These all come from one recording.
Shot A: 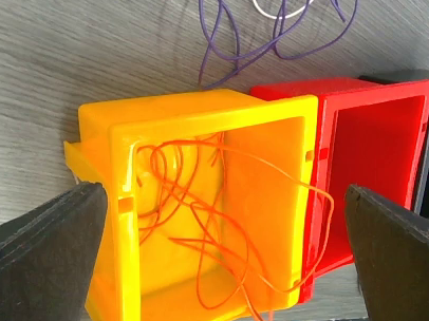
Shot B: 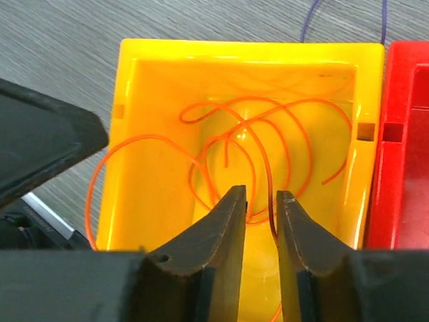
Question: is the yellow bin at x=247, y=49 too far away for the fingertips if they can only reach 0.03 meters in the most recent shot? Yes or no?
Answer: yes

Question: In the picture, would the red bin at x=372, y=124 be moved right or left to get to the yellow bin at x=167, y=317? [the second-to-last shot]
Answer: left

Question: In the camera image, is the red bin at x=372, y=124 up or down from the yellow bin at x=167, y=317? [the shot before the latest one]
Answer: up

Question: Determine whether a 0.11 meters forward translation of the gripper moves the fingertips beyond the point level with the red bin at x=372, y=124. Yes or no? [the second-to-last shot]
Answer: no

